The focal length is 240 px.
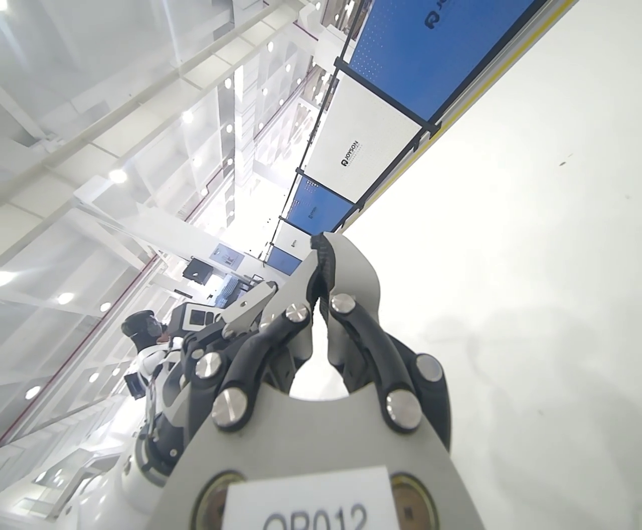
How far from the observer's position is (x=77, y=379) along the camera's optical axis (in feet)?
21.505

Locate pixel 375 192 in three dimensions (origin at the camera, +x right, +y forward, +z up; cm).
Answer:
(65.6, 292.7, 77.9)

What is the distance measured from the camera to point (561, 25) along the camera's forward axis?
224 millimetres

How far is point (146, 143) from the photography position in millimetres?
5502

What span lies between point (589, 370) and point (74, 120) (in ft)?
26.209

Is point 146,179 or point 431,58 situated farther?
point 146,179

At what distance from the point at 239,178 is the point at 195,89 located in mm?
2805

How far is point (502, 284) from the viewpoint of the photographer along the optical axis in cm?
15.7

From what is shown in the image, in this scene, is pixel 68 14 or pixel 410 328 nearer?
pixel 410 328

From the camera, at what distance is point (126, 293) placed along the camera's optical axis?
22.570ft

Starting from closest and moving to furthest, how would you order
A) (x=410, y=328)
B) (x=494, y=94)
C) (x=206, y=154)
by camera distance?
(x=410, y=328), (x=494, y=94), (x=206, y=154)

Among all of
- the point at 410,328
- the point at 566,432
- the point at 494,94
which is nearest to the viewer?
the point at 566,432

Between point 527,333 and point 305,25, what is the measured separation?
11.836m

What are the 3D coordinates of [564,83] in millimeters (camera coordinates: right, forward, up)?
(200, 190, 142)

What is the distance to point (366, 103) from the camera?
2.163 meters

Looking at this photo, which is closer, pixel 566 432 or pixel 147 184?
pixel 566 432

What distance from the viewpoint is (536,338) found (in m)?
0.124

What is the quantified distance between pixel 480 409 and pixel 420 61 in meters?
2.425

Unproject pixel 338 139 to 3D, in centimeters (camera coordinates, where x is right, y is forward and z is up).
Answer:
(15.9, 255.0, 127.6)

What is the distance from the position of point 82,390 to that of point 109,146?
7250 millimetres

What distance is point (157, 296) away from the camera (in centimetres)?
744.5

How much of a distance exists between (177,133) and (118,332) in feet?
21.035

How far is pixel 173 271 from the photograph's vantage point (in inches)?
293.77
